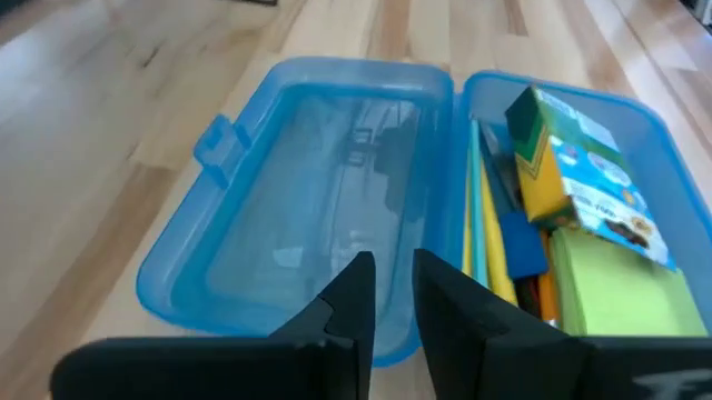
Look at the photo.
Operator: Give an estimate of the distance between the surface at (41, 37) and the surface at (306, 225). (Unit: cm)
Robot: 29.6
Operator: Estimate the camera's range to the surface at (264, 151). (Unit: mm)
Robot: 247
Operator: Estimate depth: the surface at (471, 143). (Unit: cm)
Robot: 24.5
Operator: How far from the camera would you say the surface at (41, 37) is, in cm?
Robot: 30.2
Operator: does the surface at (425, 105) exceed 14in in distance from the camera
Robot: No.
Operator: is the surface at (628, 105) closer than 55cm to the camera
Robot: Yes.
